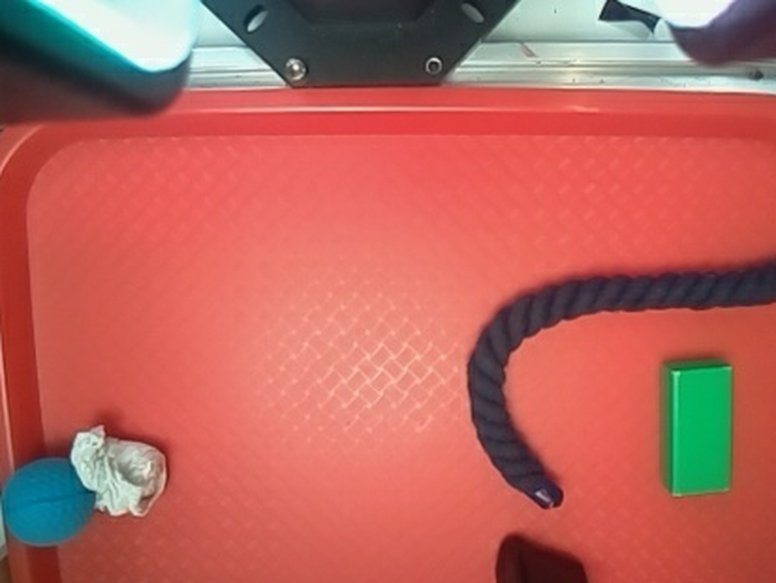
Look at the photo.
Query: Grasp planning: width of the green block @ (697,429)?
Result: The green block @ (697,429) measures 3.2 centimeters across.
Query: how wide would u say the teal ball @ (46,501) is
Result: The width of the teal ball @ (46,501) is 4.0 centimeters.
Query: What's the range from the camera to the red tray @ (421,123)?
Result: From where the picture was taken, the red tray @ (421,123) is about 27.4 centimeters away.
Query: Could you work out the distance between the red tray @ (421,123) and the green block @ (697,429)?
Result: The Euclidean distance from the red tray @ (421,123) to the green block @ (697,429) measures 18.8 centimeters.
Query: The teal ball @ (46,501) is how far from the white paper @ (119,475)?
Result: In the real scene, the white paper @ (119,475) and the teal ball @ (46,501) are separated by 3.4 centimeters, point to point.
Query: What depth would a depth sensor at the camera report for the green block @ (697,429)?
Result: The camera is separated from the green block @ (697,429) by 28.2 centimeters.
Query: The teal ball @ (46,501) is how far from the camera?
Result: In camera coordinates, the teal ball @ (46,501) has a depth of 27.3 centimeters.
